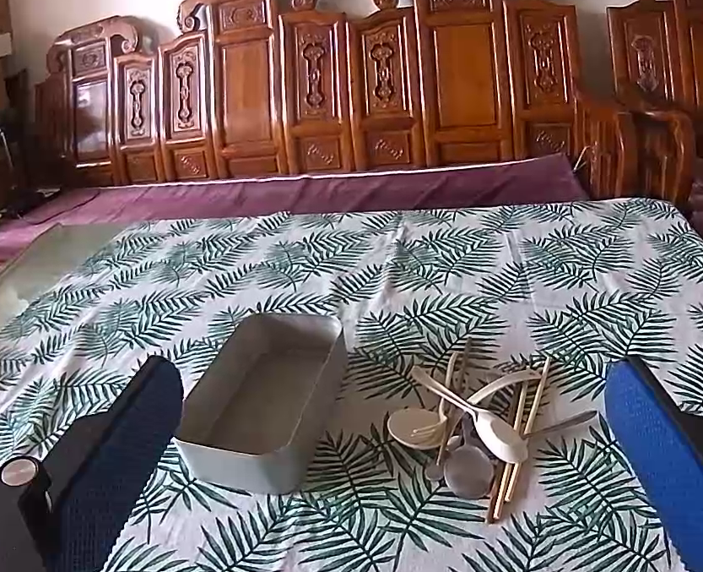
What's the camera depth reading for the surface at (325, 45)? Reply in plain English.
Somewhere near 1.50 m.

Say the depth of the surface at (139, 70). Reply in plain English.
Looks like 1.69 m.

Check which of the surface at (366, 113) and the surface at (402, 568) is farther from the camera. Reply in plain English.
The surface at (366, 113) is further away.

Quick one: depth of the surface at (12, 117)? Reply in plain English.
The surface at (12, 117) sits about 1.67 m away.

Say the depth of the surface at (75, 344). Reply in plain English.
The camera is 0.67 m from the surface at (75, 344).

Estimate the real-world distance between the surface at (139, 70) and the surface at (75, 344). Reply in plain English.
Roughly 1.39 m.

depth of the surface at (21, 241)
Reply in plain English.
Roughly 1.41 m from the viewpoint.

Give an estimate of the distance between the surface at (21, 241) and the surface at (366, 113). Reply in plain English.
Roughly 1.17 m.

